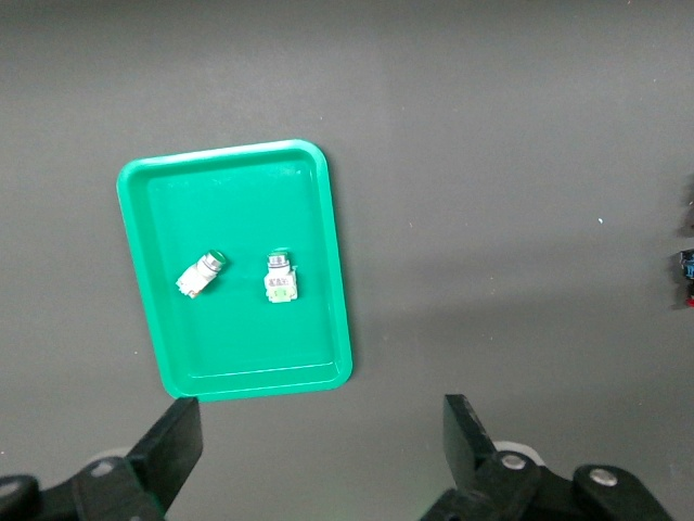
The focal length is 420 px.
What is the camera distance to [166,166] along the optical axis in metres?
0.52

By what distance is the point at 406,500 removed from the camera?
644 mm

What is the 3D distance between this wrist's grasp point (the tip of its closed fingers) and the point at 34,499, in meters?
0.09

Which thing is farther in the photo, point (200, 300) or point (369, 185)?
point (200, 300)

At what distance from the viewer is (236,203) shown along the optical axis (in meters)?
0.55

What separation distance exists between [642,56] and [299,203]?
0.45 metres

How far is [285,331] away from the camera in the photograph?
1.924 feet

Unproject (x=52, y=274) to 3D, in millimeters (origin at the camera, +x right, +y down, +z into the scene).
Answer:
(-409, 12, 572)

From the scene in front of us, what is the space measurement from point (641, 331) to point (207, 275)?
594 mm

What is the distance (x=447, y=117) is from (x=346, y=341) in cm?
31.3

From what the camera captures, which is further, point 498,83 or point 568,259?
point 568,259

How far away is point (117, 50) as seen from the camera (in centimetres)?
50.9

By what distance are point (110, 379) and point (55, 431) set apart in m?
0.13

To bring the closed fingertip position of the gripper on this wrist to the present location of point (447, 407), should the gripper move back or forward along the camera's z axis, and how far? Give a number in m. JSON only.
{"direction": "back", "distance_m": 0.022}

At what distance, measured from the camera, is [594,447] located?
2.032 feet

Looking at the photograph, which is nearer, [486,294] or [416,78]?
[416,78]

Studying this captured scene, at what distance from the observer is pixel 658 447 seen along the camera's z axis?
61.7 centimetres

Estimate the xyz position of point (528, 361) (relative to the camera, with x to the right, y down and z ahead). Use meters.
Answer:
(0.252, 0.137, 0.591)

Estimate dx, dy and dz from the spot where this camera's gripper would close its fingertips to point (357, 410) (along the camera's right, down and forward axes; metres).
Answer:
(0.021, 0.150, 0.447)

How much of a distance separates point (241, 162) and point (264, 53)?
0.436ft

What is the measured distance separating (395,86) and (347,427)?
0.47 metres

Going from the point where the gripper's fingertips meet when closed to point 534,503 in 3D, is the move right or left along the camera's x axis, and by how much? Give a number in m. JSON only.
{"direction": "right", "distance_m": 0.053}

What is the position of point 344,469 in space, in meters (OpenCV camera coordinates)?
(-0.009, 0.309, 0.633)

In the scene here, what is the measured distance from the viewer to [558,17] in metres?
0.49

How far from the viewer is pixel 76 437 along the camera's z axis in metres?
0.63
